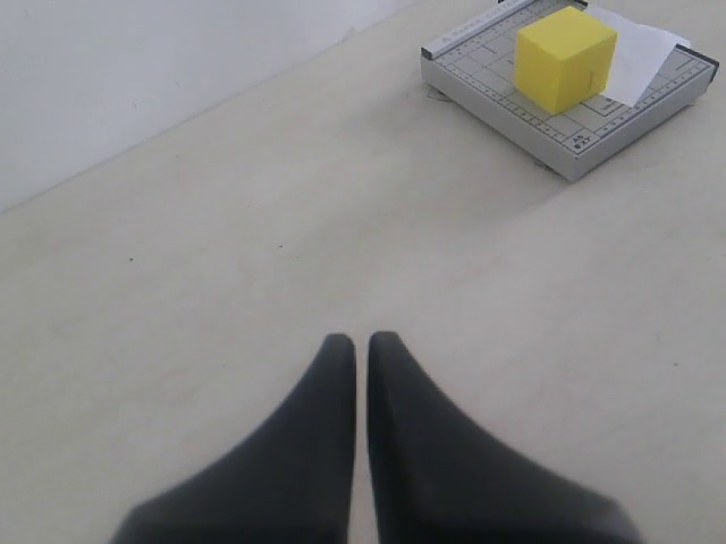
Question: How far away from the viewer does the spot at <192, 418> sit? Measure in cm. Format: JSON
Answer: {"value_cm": 43.0}

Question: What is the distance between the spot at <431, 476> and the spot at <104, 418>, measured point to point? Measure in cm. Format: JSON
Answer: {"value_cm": 44.9}

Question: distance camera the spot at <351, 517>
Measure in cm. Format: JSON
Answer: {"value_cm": 37.3}

